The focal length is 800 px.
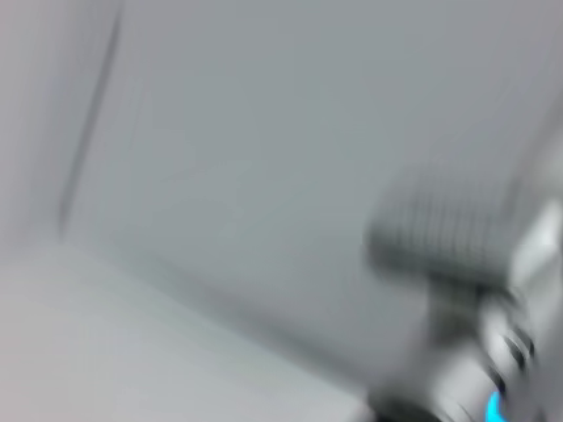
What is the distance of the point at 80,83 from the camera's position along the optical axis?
2.385ft

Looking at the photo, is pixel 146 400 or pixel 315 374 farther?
pixel 315 374

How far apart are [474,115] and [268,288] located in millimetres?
259

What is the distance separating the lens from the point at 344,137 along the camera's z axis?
0.744 m

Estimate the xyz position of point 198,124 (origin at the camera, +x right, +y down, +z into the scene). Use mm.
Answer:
(-79, -83, 766)

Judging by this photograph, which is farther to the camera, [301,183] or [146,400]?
[301,183]

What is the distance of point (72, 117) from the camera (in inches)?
29.24

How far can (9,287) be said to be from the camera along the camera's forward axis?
672 millimetres

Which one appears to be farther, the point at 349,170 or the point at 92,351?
the point at 349,170

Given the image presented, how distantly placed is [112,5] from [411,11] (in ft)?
0.865

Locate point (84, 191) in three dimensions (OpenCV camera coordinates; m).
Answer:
(-0.202, -0.020, 0.813)

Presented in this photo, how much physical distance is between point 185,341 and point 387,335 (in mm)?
210

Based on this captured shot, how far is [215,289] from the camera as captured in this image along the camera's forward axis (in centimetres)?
81.2

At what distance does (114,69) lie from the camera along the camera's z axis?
0.763 m

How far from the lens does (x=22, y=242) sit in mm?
737

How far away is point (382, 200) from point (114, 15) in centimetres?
30.2

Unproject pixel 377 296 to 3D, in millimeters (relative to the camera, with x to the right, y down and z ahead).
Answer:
(93, 84, 789)

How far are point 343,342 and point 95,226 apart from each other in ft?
0.921

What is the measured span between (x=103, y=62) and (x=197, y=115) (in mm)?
102

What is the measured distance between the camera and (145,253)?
815 millimetres

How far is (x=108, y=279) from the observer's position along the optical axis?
0.746 m
